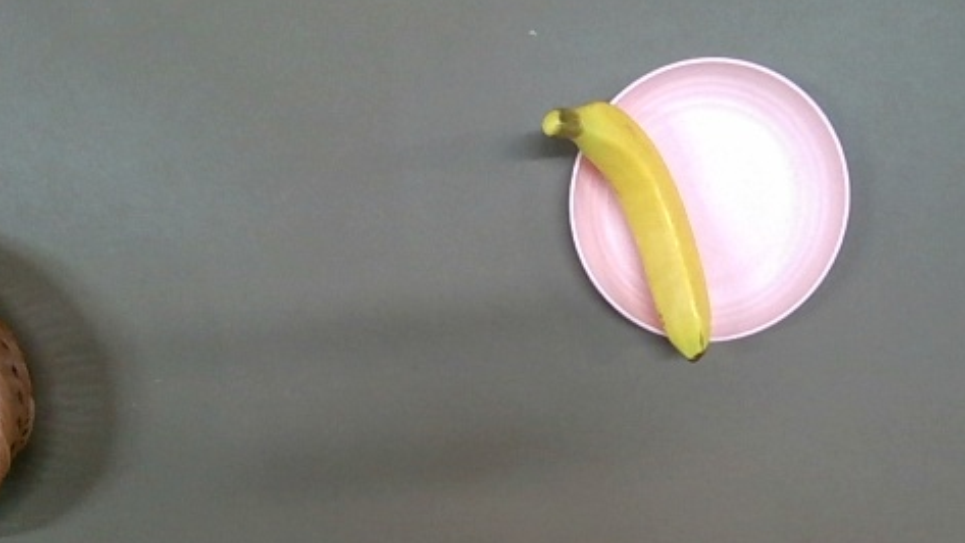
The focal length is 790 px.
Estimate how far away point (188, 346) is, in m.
0.618
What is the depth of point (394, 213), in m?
0.590
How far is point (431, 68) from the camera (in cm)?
56.7
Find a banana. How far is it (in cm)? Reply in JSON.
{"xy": [606, 133], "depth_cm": 51.4}
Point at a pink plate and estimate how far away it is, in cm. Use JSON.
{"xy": [747, 143], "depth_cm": 56.2}
